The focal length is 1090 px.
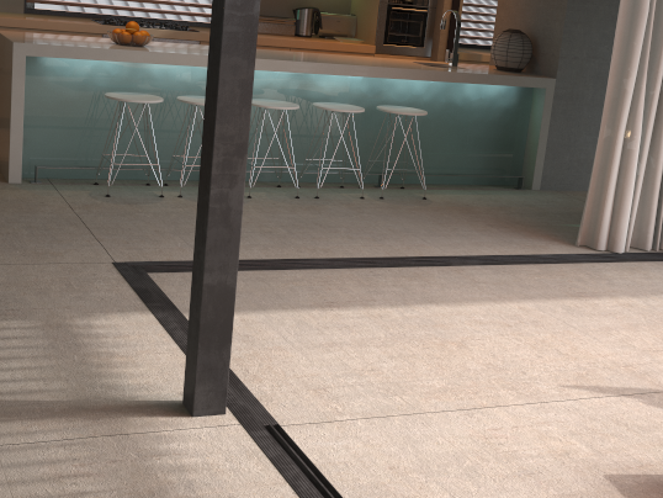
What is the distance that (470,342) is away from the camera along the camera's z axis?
495 centimetres

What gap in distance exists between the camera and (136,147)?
748 cm

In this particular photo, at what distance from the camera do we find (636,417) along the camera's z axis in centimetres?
426

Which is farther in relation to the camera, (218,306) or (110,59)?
(110,59)

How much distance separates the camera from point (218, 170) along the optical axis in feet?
11.8

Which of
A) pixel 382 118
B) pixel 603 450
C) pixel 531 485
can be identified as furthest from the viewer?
pixel 382 118

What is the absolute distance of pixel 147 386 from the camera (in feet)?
13.2

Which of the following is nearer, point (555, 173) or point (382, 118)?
point (382, 118)

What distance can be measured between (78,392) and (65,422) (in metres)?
0.26

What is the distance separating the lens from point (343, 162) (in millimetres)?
7923

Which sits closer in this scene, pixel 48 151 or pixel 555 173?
pixel 48 151

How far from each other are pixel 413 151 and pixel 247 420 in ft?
15.9

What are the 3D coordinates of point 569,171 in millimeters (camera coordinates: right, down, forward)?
(1941, -627, 8806)

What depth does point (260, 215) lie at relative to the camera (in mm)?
6892

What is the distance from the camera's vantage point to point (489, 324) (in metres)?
5.23

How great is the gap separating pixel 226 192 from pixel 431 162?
4.98m

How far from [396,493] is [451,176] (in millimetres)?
5348

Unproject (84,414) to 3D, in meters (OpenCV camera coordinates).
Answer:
(-0.84, 0.56, 3.74)

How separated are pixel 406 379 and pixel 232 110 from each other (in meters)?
1.44

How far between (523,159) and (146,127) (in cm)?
312

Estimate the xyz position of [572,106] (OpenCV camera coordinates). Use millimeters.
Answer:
(1928, -1139, 8645)

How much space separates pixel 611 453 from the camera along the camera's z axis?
12.8 feet

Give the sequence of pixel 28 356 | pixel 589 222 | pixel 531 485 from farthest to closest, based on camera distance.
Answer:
1. pixel 589 222
2. pixel 28 356
3. pixel 531 485
